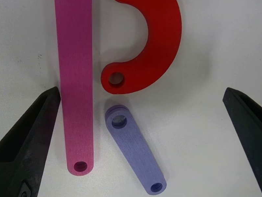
Tell me the width of the short purple bar located at (x=136, y=151) in the real world. Answer in a sentence.
The short purple bar located at (x=136, y=151) is roughly 0.7 in across.
For this photo, is the short purple bar located at (x=136, y=151) or the red C-piece located at (x=155, y=46) closer to the camera? Answer in a sentence.
Comparing the short purple bar located at (x=136, y=151) and the red C-piece located at (x=155, y=46), the smaller distance from the camera belongs to the red C-piece.
Tell me how far into the scene the pink bar located at (x=74, y=85) sits, measured from the camera. Answer in a sentence.
Along the camera's viewing axis, the pink bar located at (x=74, y=85) is 4.7 in out.
